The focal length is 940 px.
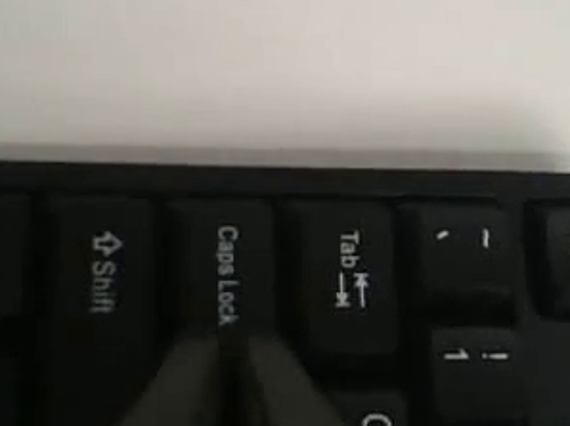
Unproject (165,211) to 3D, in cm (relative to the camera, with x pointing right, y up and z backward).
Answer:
(-1.9, 0.0, -14.6)

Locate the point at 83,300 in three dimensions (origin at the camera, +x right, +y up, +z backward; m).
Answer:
(-0.030, -0.013, -0.138)

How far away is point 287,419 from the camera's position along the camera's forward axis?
92mm

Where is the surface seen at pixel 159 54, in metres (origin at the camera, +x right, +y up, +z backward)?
(-0.023, 0.029, -0.170)

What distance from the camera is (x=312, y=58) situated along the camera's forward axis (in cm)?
17.6

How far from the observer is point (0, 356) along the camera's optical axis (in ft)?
0.44

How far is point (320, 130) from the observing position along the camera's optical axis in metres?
0.17

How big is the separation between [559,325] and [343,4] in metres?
0.07

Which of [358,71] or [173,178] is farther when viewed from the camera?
[358,71]

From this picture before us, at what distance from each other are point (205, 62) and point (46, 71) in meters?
0.03

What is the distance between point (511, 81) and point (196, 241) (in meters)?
0.07

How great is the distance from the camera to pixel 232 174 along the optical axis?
5.96 inches

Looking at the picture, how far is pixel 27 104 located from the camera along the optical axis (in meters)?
0.16

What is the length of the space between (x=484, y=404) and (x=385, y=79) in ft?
0.21

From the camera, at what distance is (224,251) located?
0.472 feet

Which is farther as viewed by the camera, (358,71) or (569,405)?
(358,71)

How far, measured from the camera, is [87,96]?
16.5 cm

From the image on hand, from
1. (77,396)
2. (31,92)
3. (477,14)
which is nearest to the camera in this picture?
(77,396)

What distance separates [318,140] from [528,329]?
0.05 metres

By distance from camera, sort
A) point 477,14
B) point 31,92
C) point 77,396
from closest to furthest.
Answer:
point 77,396 < point 31,92 < point 477,14

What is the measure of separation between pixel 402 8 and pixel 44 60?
0.07m

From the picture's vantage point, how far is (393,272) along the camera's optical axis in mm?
148
